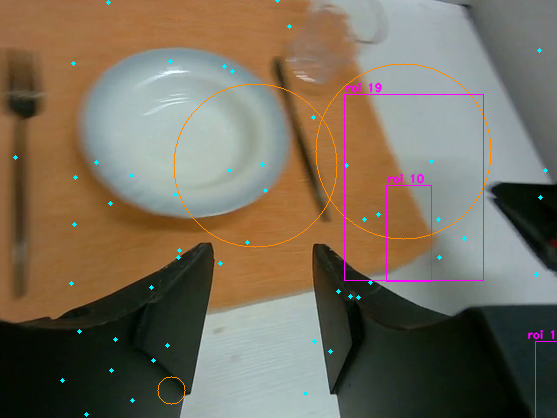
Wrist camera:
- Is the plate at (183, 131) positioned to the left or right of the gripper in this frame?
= left
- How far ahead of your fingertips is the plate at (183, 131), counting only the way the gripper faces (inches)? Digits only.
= 7.4
